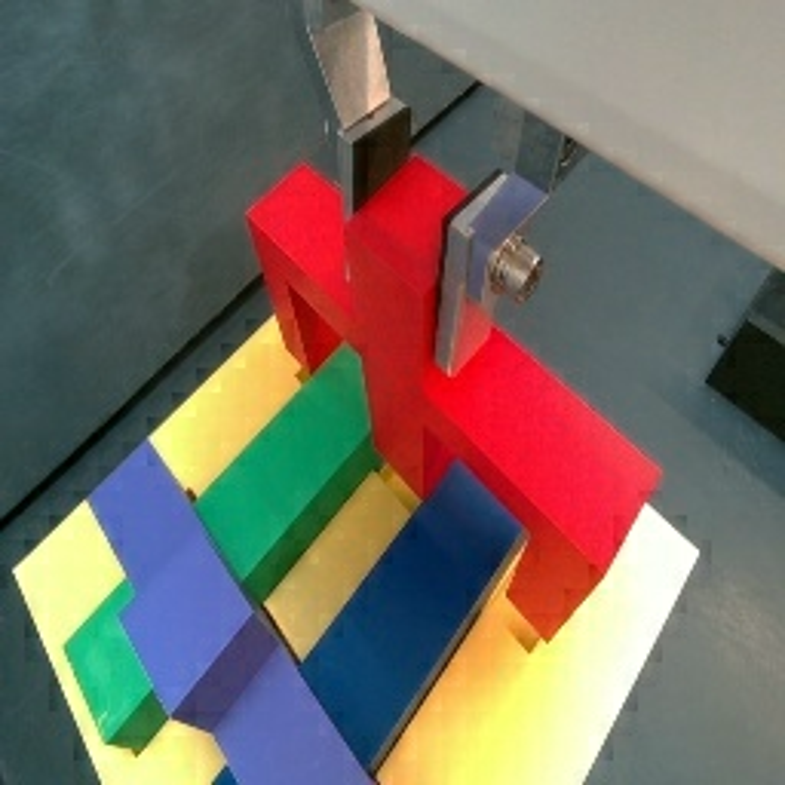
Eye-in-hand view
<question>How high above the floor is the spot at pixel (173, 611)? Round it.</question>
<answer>13 cm</answer>
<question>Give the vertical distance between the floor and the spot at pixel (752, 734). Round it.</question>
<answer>0 cm</answer>
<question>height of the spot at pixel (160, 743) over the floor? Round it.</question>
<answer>5 cm</answer>
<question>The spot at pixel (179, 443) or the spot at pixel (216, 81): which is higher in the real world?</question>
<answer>the spot at pixel (216, 81)</answer>
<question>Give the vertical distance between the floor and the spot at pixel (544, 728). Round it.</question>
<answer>5 cm</answer>
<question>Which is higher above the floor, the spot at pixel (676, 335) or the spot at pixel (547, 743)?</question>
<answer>the spot at pixel (547, 743)</answer>
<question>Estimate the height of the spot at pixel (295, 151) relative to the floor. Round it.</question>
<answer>4 cm</answer>
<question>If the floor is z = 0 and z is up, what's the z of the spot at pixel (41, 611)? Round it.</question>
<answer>5 cm</answer>
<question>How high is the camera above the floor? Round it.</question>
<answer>27 cm</answer>
